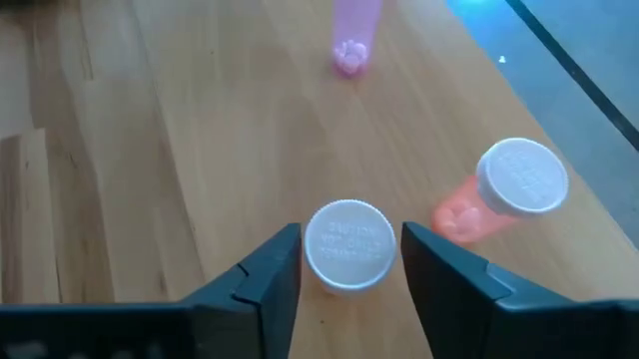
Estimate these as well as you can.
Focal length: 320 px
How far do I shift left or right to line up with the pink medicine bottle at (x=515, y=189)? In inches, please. 1.9 to the right
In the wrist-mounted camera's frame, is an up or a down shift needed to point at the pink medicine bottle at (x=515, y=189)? up
